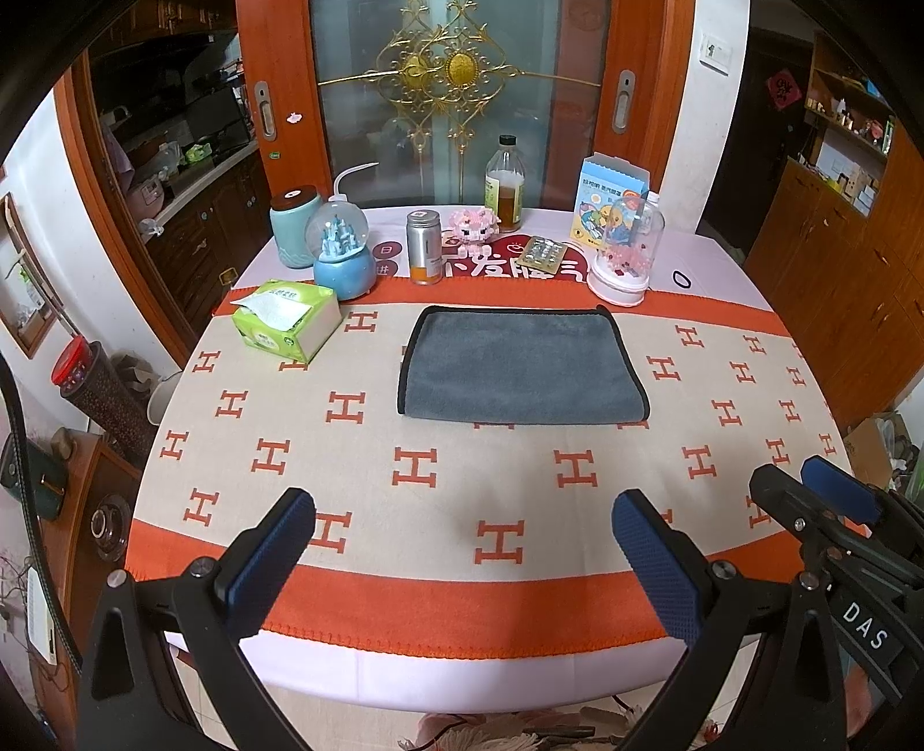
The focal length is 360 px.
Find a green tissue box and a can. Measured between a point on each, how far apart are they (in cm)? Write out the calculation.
Green tissue box: pixel (286, 327), depth: about 40.8 cm
Can: pixel (425, 247), depth: about 50.0 cm
Offset across the image: about 21.4 cm
Depth offset = 50.0 - 40.8 = 9.2 cm
Total distance = sqrt(offset across the image^2 + depth offset^2) = sqrt(21.4^2 + 9.2^2) = 23.3 cm
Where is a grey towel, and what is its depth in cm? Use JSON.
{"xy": [520, 365], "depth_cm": 43.8}
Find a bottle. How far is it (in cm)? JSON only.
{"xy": [504, 188], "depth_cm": 57.7}
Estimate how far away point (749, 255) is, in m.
1.673
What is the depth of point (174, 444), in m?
0.372
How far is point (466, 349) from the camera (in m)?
0.452
